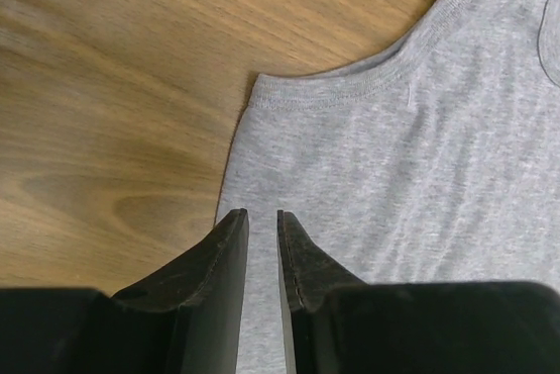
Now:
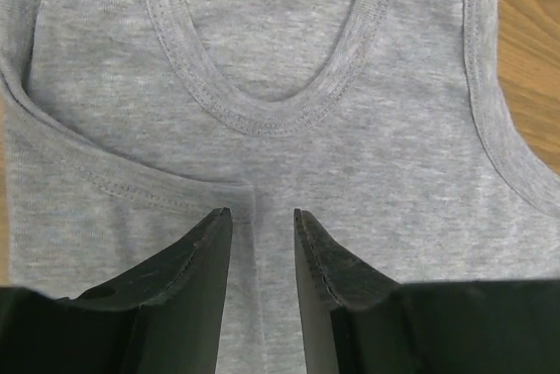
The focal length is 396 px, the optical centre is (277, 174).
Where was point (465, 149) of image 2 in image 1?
out of view
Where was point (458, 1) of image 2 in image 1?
out of view
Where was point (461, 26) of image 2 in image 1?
out of view
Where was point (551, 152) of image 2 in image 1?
out of view
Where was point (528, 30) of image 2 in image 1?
out of view
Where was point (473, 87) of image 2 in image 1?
out of view
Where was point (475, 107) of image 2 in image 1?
out of view
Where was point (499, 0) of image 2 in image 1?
out of view
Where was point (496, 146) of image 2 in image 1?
out of view
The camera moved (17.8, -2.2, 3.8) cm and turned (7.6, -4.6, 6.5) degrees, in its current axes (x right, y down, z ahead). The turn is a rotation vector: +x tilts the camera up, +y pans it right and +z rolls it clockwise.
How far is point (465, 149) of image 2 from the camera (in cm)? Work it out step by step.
Same point in image 1: out of view, so can't triangulate
Depth ≈ 19.7 cm
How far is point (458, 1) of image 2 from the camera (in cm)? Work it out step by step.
Same point in image 1: out of view, so can't triangulate
Depth ≈ 18.3 cm
